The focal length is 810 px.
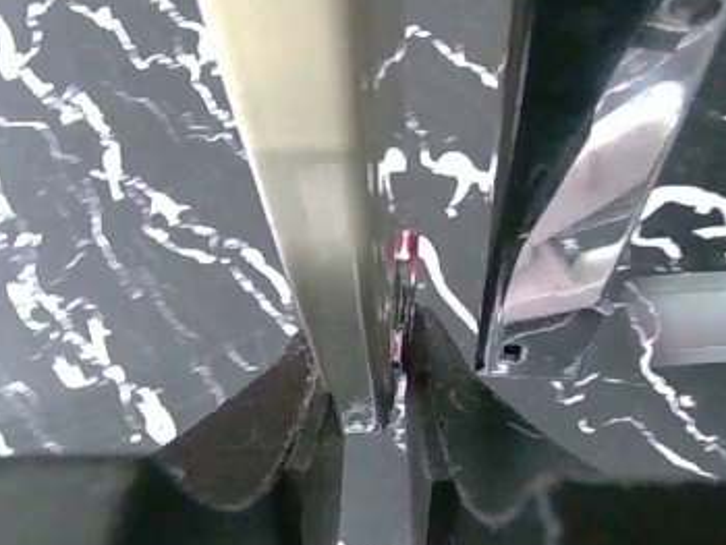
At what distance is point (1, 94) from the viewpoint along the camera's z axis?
1.273ft

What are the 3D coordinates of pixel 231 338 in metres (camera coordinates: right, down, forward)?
(-0.046, 0.023, 0.290)

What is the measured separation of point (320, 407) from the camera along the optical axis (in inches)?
4.17

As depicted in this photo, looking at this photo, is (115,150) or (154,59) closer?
(154,59)

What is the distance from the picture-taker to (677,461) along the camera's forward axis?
17.9 centimetres

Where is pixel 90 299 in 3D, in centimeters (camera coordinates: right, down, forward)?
(-12.0, 1.1, 35.9)

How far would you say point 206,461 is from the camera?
0.262ft

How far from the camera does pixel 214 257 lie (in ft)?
0.944

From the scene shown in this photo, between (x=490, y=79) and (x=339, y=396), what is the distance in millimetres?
111

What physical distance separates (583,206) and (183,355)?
0.240m

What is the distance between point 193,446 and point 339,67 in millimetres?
46

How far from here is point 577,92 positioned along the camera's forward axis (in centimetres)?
7.9

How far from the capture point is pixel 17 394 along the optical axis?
437mm

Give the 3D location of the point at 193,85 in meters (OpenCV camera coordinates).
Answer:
(-0.058, -0.065, 0.278)

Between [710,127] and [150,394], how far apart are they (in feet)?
0.821

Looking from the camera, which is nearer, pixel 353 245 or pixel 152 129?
pixel 353 245

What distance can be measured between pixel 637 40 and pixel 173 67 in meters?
0.237

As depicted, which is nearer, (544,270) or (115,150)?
(544,270)

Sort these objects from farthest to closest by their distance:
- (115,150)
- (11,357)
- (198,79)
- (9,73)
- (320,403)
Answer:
(11,357) → (9,73) → (115,150) → (198,79) → (320,403)

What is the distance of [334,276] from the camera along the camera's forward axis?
0.080 meters

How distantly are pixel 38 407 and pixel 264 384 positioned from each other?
354mm

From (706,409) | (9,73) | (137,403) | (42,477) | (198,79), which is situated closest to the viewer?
(42,477)

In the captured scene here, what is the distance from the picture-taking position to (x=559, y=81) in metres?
0.079
